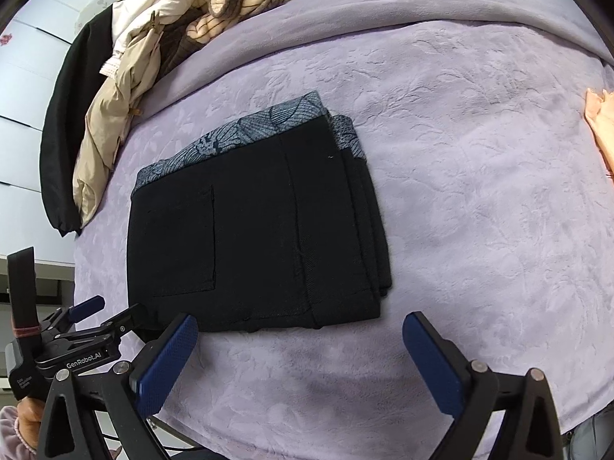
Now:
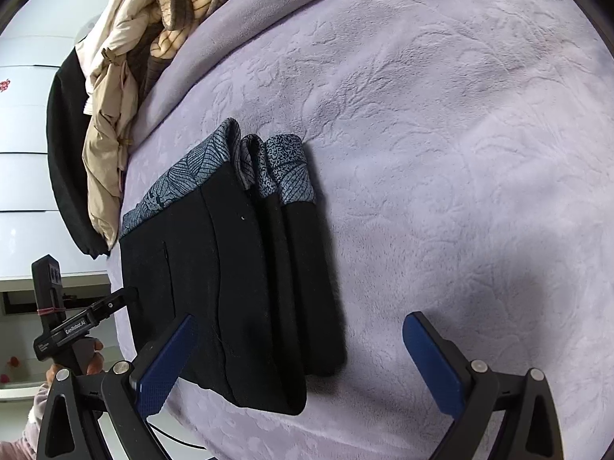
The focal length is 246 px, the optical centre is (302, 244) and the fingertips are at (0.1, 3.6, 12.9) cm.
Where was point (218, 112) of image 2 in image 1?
[273, 92]
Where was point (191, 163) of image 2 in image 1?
[277, 114]
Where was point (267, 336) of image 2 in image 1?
[356, 246]
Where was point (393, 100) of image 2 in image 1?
[419, 110]
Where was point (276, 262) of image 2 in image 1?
[355, 191]
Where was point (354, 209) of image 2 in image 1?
[393, 173]
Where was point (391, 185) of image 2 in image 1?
[417, 160]
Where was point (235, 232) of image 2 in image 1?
[319, 168]
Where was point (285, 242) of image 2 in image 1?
[359, 179]
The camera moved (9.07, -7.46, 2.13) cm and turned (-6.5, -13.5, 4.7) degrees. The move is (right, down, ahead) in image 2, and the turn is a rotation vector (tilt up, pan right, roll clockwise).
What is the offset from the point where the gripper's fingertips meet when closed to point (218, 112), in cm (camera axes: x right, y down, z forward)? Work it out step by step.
In image 1: (273, 92)
Lens distortion: noticeable, but triangulation still works here
Corrected for the turn = (273, 92) rotated by (6.5, 13.5, -4.7) degrees = (317, 52)
Disparity in x = 317 - 218 = 99 px
Pixels from centre = 317 - 302 = 15 px
Depth = (focal length * move right - pixels from centre * move ahead) / disparity = (246 * 9.07 - 15 * 2.13) / 99 = (2231.22 - 31.95) / 99 = 2199.27 / 99 = 22.2 cm
Right of the camera ~ -8.9 cm
Down from the camera ~ -14.1 cm
Offset = (right, down, depth) - fingertips = (-8.9, -14.1, 22.2) - (0.1, 3.6, 12.9) = (-9.0, -17.7, 9.3) cm
Between the fingers? no
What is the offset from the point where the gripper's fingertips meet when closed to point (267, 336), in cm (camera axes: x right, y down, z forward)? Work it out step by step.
In image 1: (356, 246)
Lens distortion: small
Corrected for the turn = (356, 246) rotated by (6.5, 13.5, -4.7) degrees = (421, 209)
Disparity in x = 421 - 267 = 154 px
Pixels from centre = 421 - 302 = 119 px
Depth = (focal length * move right - pixels from centre * move ahead) / disparity = (246 * 9.07 - 119 * 2.13) / 154 = (2231.22 - 253.47) / 154 = 1977.75 / 154 = 12.8 cm
Right of the camera ~ -1.9 cm
Down from the camera ~ 5.1 cm
Offset = (right, down, depth) - fingertips = (-1.9, 5.1, 12.8) - (0.1, 3.6, 12.9) = (-2.0, 1.5, -0.1) cm
Between the fingers? maybe
